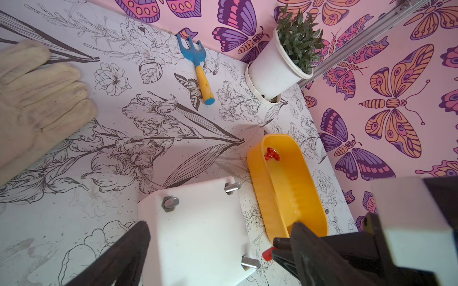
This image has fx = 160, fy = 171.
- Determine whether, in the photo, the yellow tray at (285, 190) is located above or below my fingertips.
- Above.
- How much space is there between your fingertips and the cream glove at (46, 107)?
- 28 cm.
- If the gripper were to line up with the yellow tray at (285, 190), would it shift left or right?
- Right.
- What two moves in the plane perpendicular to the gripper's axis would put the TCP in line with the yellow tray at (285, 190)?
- Right: 18 cm, down: 23 cm.
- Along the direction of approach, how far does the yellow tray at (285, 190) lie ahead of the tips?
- 28 cm.
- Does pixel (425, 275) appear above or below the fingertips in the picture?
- Below.
